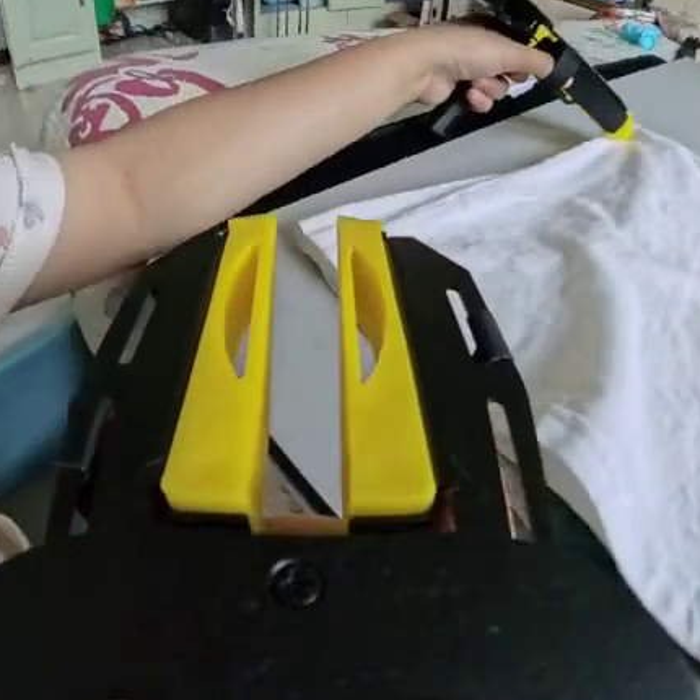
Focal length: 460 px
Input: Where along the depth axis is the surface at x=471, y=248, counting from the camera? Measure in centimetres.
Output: 27 cm
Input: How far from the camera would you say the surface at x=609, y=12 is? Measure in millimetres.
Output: 1243 mm
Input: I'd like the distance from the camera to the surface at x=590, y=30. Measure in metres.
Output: 1.00 m
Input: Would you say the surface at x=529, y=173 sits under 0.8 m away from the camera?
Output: Yes
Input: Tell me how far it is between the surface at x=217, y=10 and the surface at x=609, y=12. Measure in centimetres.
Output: 176 cm
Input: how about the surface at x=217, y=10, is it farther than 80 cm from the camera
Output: Yes
